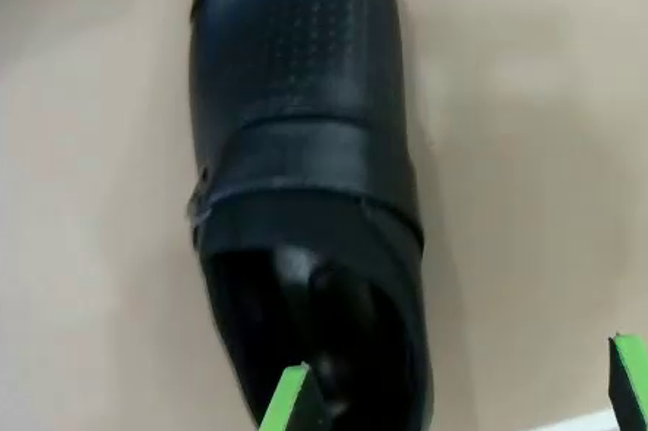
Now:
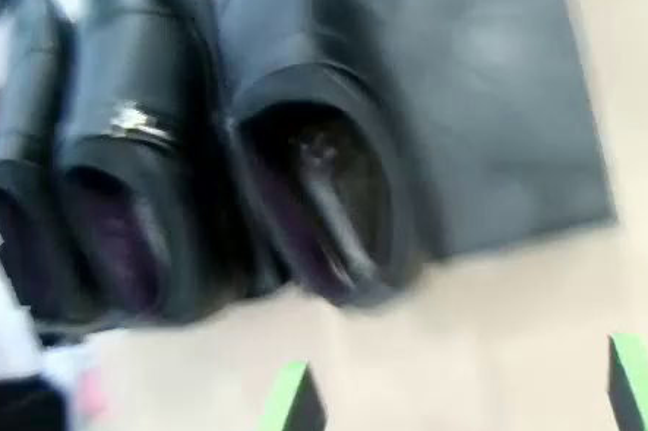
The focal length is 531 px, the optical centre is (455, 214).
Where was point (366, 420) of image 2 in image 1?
out of view
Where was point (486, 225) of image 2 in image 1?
out of view
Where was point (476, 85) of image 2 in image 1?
out of view
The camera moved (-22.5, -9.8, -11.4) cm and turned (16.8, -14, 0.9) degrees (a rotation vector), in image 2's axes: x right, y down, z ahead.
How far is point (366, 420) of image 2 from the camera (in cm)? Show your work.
Match in image 1: out of view, so can't triangulate
Depth ~ 39.5 cm
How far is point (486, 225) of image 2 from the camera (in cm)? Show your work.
Match in image 1: out of view, so can't triangulate
Depth ~ 32.4 cm
